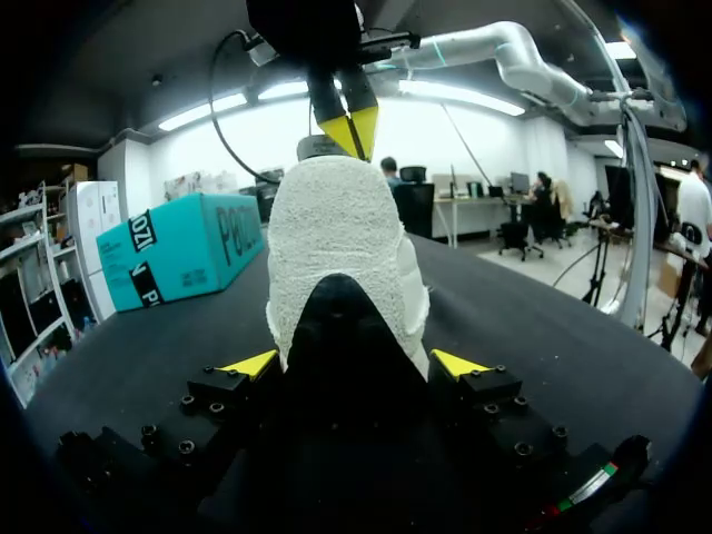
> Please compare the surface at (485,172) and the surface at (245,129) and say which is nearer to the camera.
surface at (245,129)
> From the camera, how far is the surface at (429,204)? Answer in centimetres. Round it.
212
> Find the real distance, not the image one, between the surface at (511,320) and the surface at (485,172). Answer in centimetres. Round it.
426
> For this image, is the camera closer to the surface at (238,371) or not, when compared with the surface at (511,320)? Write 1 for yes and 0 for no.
1
